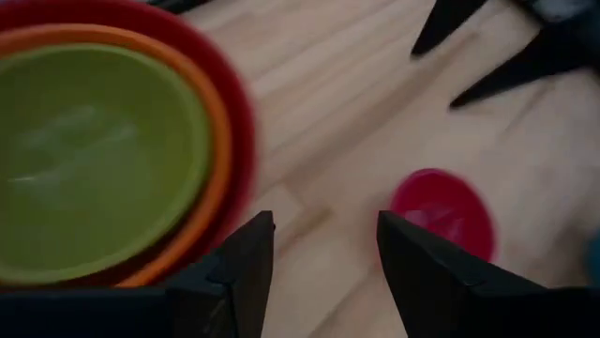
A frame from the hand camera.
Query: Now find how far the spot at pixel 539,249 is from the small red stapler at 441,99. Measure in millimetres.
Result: Small red stapler not found
Query: From this vantage point, how far off is the orange bowl at 217,122, in millimetres?
Result: 249
